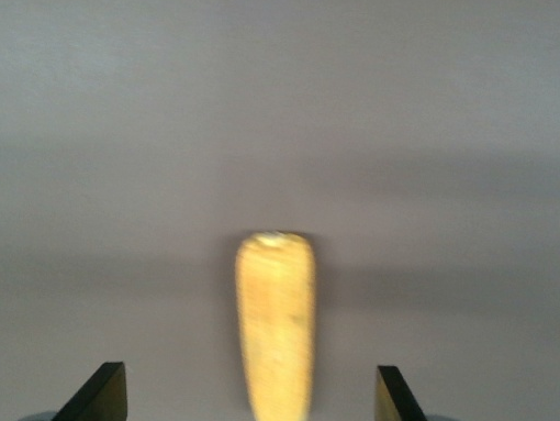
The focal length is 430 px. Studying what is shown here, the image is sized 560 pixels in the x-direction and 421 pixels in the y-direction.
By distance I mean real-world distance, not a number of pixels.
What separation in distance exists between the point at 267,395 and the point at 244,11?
0.261 m

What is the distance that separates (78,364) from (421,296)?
0.278 meters

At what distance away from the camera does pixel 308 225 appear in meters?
0.308

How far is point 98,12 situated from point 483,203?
0.952 feet

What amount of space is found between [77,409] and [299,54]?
23.6 centimetres

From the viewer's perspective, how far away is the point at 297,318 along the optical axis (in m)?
0.283

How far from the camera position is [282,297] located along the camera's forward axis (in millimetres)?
276

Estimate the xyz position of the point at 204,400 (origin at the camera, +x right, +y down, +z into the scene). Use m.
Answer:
(-0.062, 0.156, 0.345)

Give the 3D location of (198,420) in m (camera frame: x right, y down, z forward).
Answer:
(-0.068, 0.175, 0.350)

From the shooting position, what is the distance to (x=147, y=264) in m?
0.319

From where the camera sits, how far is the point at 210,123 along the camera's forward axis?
11.49 inches

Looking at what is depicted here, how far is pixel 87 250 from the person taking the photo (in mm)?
317

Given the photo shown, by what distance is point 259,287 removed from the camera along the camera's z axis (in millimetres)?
276

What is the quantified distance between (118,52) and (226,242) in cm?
14.8

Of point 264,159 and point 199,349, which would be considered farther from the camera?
point 199,349

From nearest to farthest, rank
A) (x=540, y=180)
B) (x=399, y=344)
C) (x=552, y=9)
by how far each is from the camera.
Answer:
(x=552, y=9) < (x=540, y=180) < (x=399, y=344)

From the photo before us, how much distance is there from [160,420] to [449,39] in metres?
0.363

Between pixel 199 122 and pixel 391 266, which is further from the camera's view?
pixel 391 266

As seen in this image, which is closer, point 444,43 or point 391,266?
point 444,43

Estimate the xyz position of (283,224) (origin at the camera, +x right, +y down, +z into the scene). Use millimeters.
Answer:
(3, 10, 308)

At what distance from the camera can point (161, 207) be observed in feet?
1.010

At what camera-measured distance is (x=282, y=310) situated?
0.913 feet

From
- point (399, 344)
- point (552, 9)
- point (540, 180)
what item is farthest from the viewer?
point (399, 344)
